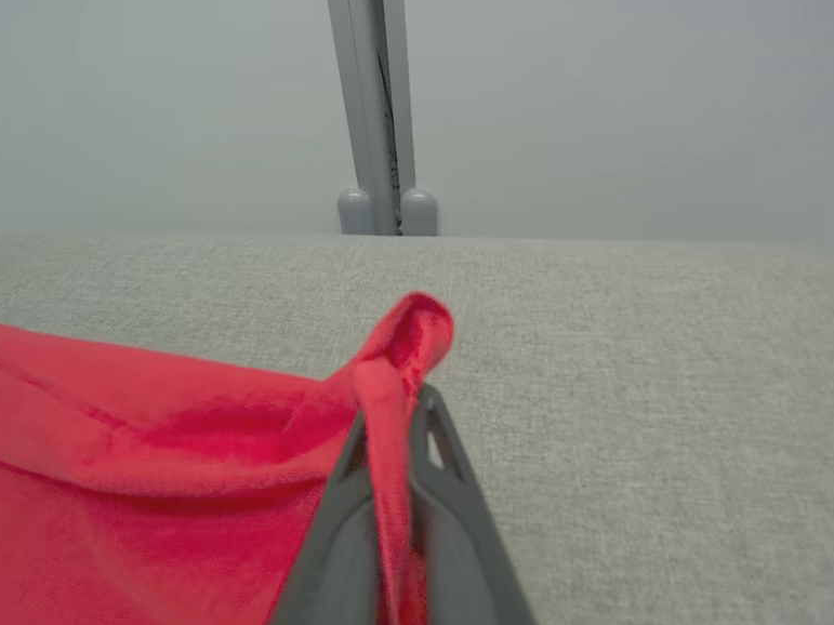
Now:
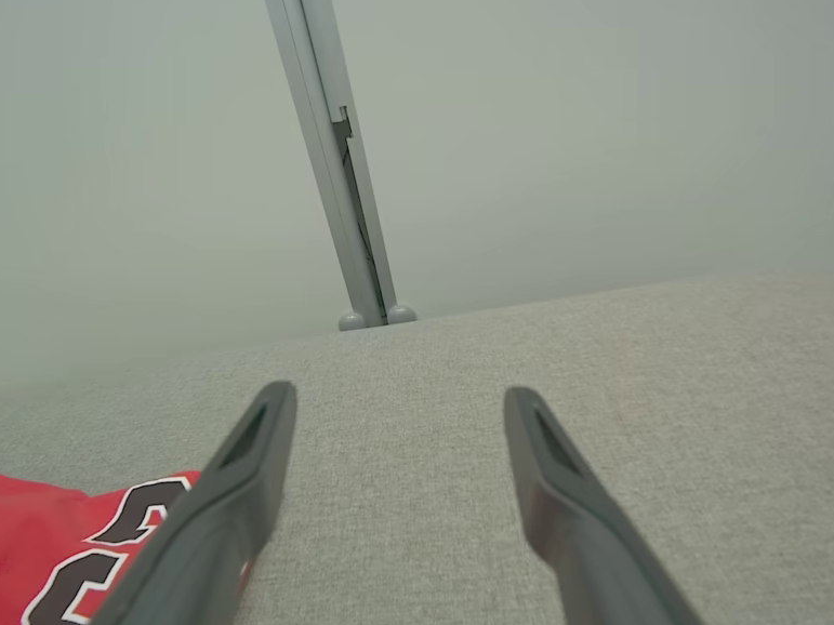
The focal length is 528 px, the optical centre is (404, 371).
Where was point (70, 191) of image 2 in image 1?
out of view
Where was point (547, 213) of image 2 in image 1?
[643, 94]
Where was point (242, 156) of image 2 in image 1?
out of view
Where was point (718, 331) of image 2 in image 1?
out of view
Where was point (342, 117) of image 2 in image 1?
out of view
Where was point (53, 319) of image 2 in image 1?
out of view
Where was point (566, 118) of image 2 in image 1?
out of view
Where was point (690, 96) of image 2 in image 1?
out of view
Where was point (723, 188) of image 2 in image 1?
out of view
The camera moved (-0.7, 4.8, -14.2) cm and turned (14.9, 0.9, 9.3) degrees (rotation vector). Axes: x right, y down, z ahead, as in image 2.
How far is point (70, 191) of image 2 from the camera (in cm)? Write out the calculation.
Same point in image 1: out of view, so can't triangulate
Estimated depth ≈ 66.3 cm
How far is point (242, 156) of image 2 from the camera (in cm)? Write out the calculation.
Same point in image 1: out of view, so can't triangulate
Estimated depth ≈ 62.7 cm
